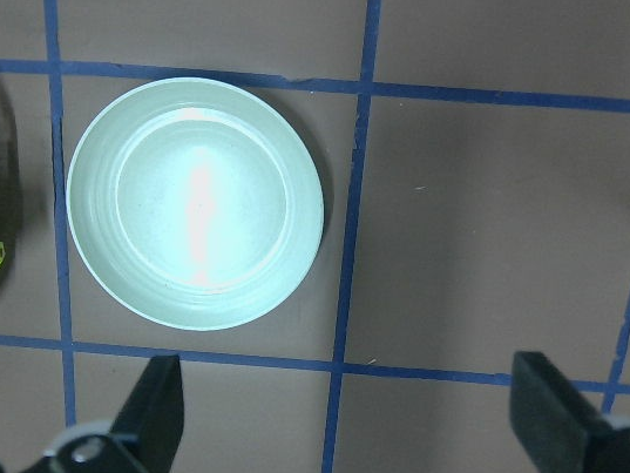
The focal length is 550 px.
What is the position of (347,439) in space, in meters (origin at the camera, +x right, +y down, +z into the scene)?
(0.029, 0.183, 0.496)

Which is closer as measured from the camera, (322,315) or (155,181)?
(155,181)

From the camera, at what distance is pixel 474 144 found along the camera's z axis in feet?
1.378

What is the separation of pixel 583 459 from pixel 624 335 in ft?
1.356

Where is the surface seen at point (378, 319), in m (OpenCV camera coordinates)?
(0.053, 0.070, 0.463)

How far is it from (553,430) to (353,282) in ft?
1.095

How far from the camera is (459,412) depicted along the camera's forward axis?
19.16 inches

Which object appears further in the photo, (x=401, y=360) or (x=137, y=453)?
(x=401, y=360)

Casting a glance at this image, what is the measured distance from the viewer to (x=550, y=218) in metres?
0.436

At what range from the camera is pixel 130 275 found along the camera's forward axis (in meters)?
0.440

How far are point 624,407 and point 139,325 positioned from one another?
42.6 centimetres

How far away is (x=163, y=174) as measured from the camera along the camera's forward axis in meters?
0.423

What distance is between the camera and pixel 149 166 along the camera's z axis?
0.421 m

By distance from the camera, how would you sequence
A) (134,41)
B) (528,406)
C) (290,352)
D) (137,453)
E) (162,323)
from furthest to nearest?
(290,352), (162,323), (134,41), (528,406), (137,453)

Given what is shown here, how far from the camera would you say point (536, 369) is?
0.132 m

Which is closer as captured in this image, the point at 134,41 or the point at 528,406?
the point at 528,406

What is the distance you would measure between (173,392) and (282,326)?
1.094 feet

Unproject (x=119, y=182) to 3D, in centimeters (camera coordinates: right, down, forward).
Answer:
(-15.3, -4.2, 42.5)

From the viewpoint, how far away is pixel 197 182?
42.5 cm

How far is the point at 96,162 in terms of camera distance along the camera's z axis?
1.353ft

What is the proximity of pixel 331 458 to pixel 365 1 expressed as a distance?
38.7cm

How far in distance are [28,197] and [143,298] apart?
0.123 m

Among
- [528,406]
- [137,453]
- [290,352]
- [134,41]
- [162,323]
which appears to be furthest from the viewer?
[290,352]
